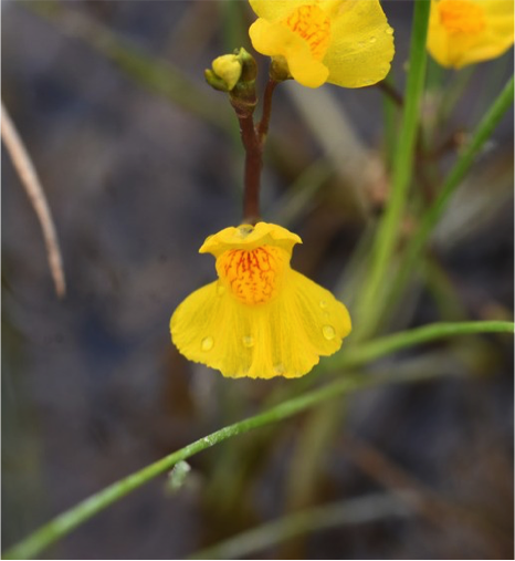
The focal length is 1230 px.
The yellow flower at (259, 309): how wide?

To grasp the yellow flower at (259, 309), the gripper must open about 13 mm.

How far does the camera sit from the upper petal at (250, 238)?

The upper petal at (250, 238) appears at a camera distance of 101 mm.

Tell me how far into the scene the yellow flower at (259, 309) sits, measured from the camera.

In this image, the depth of the yellow flower at (259, 309) is roughly 104 mm.

